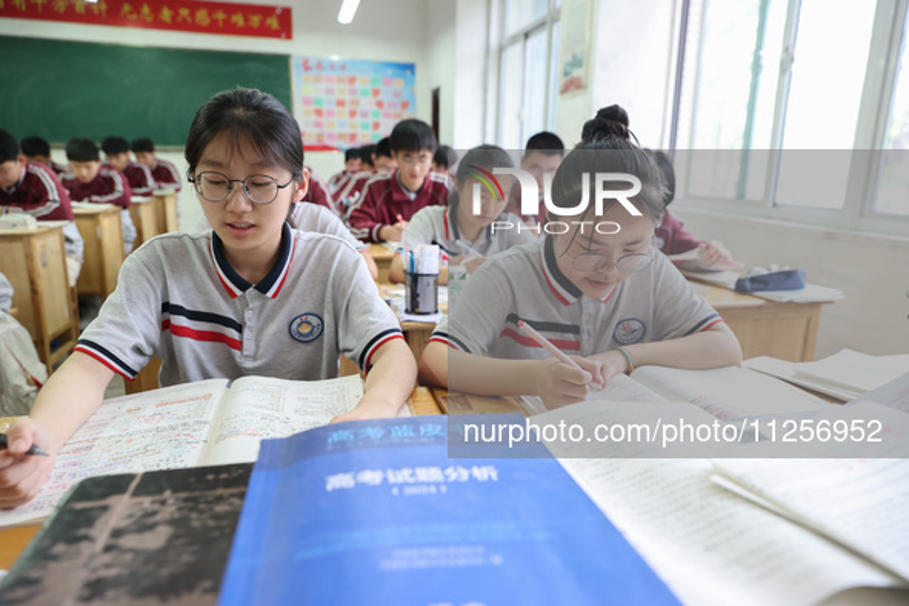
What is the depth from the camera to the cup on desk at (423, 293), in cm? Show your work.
Edge pixels: (420, 273), (420, 315)
Real span parallel to the image plane ≈ 11.4 cm
Span in pixels = 315 − 273 = 42 px
Focal length ≈ 570 px
Distance from the camera = focal length × real span ÷ span in pixels = 570 × 11.4 ÷ 42 = 154.7 cm
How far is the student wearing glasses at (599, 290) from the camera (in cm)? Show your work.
Edge pixels: (421, 358), (740, 356)
Real span parallel to the image plane ≈ 33.4 cm
Span in pixels = √((740 − 421)² + (358 − 356)²) = 319 px
Distance from the camera = focal length × real span ÷ span in pixels = 570 × 33.4 ÷ 319 = 59.7 cm
